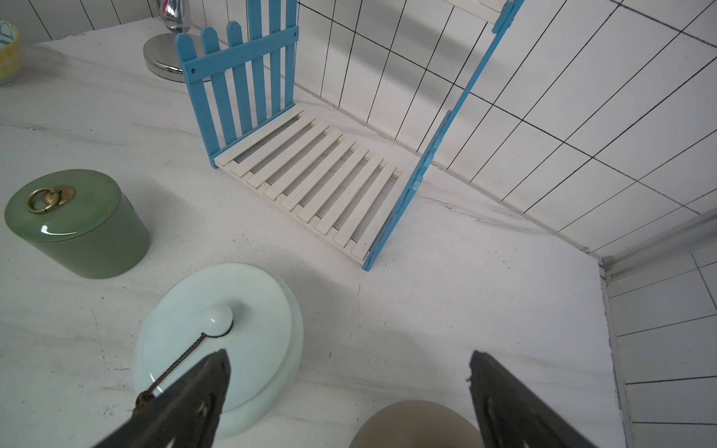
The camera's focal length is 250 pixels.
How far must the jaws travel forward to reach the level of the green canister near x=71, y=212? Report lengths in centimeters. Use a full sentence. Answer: The approach-axis offset between the TCP and the green canister near x=71, y=212 is 14.4 cm.
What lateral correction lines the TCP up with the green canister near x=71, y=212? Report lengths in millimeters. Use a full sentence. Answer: The TCP must translate sideways to align with the green canister near x=71, y=212, by 256 mm to the left.
